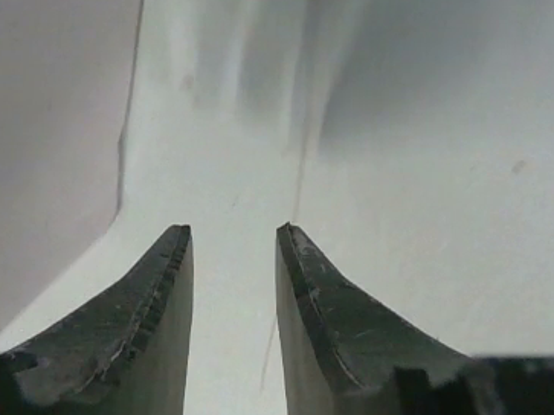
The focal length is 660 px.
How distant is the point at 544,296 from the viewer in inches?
6.22

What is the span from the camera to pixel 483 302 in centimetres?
16.3

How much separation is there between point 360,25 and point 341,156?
0.032 m

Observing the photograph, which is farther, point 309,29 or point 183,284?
point 309,29

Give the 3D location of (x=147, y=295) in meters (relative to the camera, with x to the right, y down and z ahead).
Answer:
(-0.020, 0.013, 0.098)

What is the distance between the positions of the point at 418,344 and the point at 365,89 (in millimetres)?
77

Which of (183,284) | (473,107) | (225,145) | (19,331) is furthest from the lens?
(19,331)

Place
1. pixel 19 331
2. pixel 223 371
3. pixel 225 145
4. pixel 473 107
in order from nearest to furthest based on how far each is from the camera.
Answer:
pixel 473 107 → pixel 225 145 → pixel 223 371 → pixel 19 331

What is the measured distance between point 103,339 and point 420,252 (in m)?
0.098

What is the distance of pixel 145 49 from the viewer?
0.159 metres

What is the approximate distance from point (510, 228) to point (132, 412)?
0.372 ft

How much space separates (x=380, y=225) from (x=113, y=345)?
0.095 meters

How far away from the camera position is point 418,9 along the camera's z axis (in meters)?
0.136

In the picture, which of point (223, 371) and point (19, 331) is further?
point (19, 331)

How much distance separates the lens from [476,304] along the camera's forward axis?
164mm

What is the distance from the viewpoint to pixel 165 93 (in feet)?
0.535

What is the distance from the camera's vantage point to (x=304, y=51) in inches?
5.80

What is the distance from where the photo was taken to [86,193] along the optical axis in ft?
0.548

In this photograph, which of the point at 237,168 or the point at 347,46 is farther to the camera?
the point at 237,168

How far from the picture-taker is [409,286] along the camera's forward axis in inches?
6.59

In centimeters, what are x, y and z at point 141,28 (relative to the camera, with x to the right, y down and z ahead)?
(-3.3, -4.4, 15.7)

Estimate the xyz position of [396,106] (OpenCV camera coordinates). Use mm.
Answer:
(26, -23, 147)
